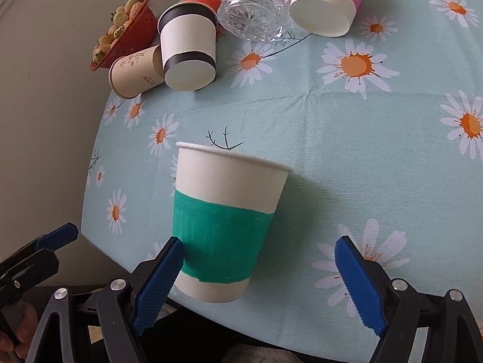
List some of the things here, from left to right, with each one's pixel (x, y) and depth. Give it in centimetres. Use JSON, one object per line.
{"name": "strawberry", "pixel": [119, 18], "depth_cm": 28.6}
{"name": "white and orange cup", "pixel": [131, 75], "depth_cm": 23.3}
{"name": "white and black cup", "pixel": [188, 29], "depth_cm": 18.1}
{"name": "white and green cup", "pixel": [226, 202], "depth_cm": 11.0}

